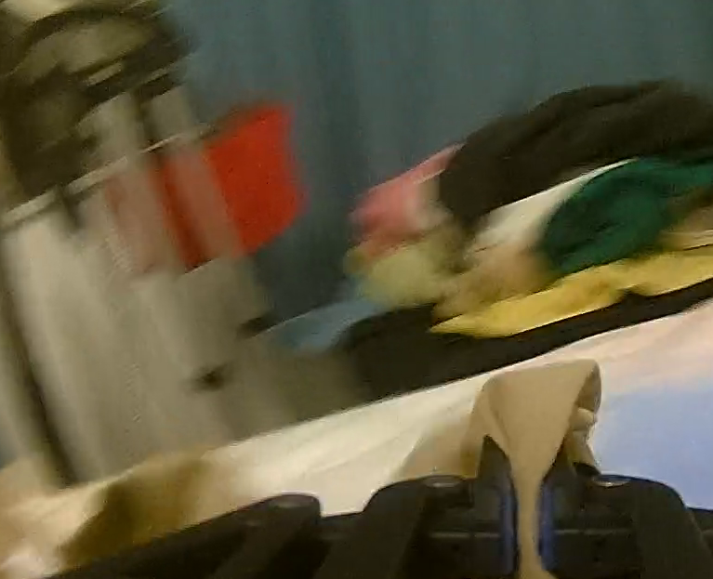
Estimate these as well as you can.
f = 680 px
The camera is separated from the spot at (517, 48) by 127.4 cm.
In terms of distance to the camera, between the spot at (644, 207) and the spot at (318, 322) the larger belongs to the spot at (318, 322).
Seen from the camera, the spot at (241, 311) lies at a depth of 107.5 cm.
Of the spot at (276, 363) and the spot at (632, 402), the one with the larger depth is the spot at (276, 363).
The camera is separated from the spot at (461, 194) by 99.3 cm.
